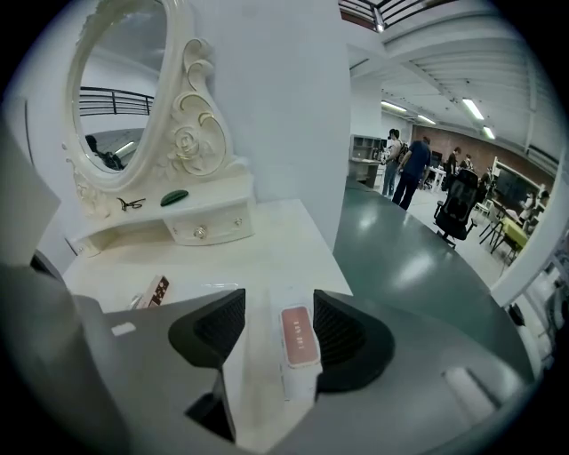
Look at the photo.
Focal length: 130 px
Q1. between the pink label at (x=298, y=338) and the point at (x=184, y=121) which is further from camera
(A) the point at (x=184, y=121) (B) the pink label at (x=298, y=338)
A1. (A) the point at (x=184, y=121)

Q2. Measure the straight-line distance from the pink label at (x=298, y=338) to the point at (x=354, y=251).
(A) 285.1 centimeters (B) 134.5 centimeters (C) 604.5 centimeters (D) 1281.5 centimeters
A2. (B) 134.5 centimeters

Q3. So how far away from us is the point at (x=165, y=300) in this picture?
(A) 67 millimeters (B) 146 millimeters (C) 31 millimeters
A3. (B) 146 millimeters

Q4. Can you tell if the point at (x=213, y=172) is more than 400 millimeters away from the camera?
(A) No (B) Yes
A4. (A) No

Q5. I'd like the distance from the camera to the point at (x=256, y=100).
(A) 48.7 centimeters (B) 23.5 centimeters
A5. (B) 23.5 centimeters

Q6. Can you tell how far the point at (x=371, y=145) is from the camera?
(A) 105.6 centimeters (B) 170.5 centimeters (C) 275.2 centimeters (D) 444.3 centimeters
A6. (C) 275.2 centimeters

